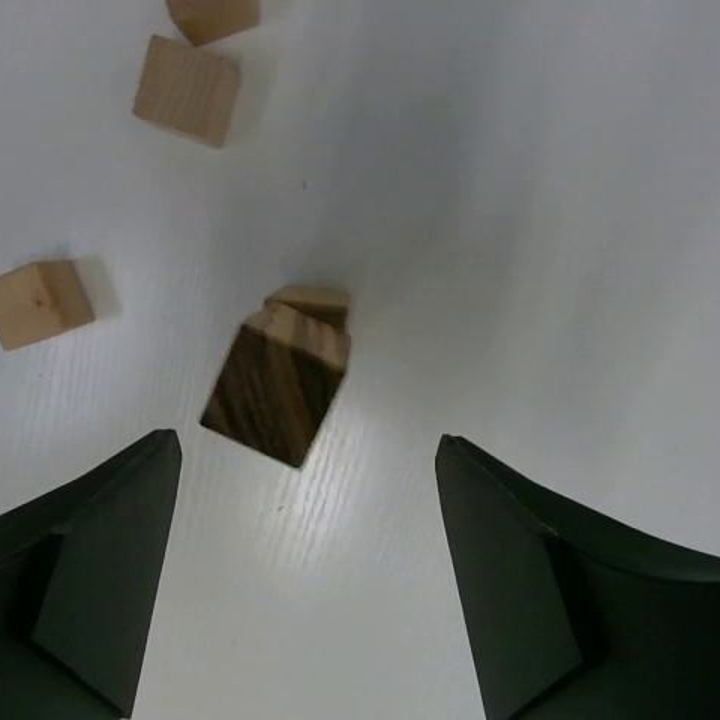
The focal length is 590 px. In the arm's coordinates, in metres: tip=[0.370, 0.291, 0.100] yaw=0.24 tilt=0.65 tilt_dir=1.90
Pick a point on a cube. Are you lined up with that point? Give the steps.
Cube: pixel (204, 21)
Spot straight below the gripper: (303, 451)
Gap right in the picture ≈ -0.043 m
Gap up in the picture ≈ 0.134 m
Picture right, in the arm's axes = (cos(yaw), sin(yaw)) = (cos(0.24), sin(0.24)) = (0.971, 0.238)
Picture up, in the arm's axes = (-sin(yaw), cos(yaw)) = (-0.238, 0.971)
Move = gap right × picture right + gap up × picture up = -0.043 × (0.971, 0.238) + 0.134 × (-0.238, 0.971) = (-0.074, 0.120) m
New position = tip + move = (0.370, 0.291) + (-0.074, 0.120) = (0.296, 0.411) m
Length of the move = √((-0.074)² + 0.120²) = 0.141 m
Lined up (within 0.02 m)? 0.141 ≥ 0.02, so no
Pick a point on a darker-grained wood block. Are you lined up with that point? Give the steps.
Darker-grained wood block: pixel (284, 368)
Spot straight below the gripper: (303, 451)
Gap right in the picture ≈ -0.005 m
Gap up in the picture ≈ 0.022 m
Picture right, in the arm's axes = (cos(yaw), sin(yaw)) = (cos(0.24), sin(0.24)) = (0.971, 0.238)
Picture up, in the arm's axes = (-sin(yaw), cos(yaw)) = (-0.238, 0.971)
Move = gap right × picture right + gap up × picture up = -0.005 × (0.971, 0.238) + 0.022 × (-0.238, 0.971) = (-0.010, 0.020) m
New position = tip + move = (0.370, 0.291) + (-0.010, 0.020) = (0.360, 0.311) m
Length of the move = √((-0.010)² + 0.020²) = 0.022 m
Lined up (within 0.02 m)? 0.022 ≥ 0.02, so no
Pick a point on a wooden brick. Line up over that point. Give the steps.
Wooden brick: pixel (38, 300)
Spot straight below the gripper: (303, 451)
Gap right in the picture ≈ -0.115 m
Gap up in the picture ≈ 0.029 m
Picture right, in the arm's axes = (cos(yaw), sin(yaw)) = (cos(0.24), sin(0.24)) = (0.971, 0.238)
Picture up, in the arm's axes = (-sin(yaw), cos(yaw)) = (-0.238, 0.971)
Move = gap right × picture right + gap up × picture up = -0.115 × (0.971, 0.238) + 0.029 × (-0.238, 0.971) = (-0.119, 0.001) m
New position = tip + move = (0.370, 0.291) + (-0.119, 0.001) = (0.251, 0.292) m
Length of the move = √((-0.119)² + 0.001²) = 0.119 m
Lined up before moving (within 0.02 m)? 0.119 ≥ 0.02, so no
